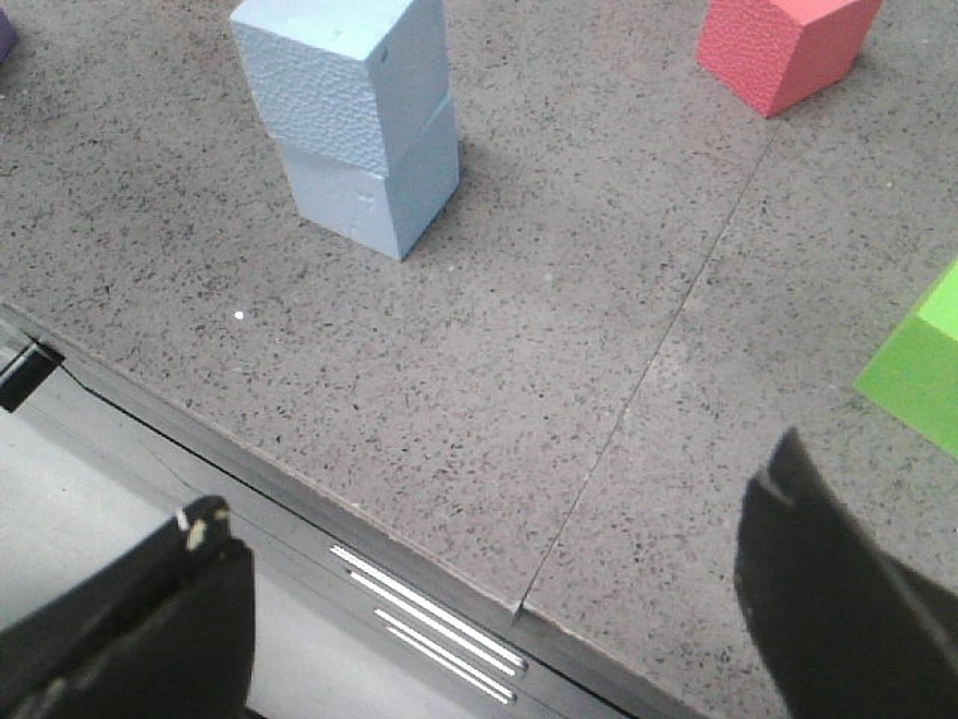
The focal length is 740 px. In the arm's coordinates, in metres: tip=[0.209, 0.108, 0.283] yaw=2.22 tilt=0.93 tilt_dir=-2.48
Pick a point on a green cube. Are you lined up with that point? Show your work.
Green cube: at (909, 378)
Where the gripper would land if lowered vertically: (505, 698)
Gap right in the image ≈ 0.164 m
Gap up in the image ≈ 0.109 m
Image right, in the arm's axes = (cos(yaw), sin(yaw)) = (cos(2.22), sin(2.22)) = (-0.605, 0.797)
Image up, in the arm's axes = (-sin(yaw), cos(yaw)) = (-0.797, -0.605)
Move = gap right × image right + gap up × image up = 0.164 × (-0.605, 0.797) + 0.109 × (-0.797, -0.605) = (-0.186, 0.065) m
Goal = tip + move = (0.209, 0.108) + (-0.186, 0.065) = (0.023, 0.173) m
Length of the move = √((-0.186)² + 0.065²) = 0.197 m
Lined up (within 0.02 m)? 0.197 ≥ 0.02, so no
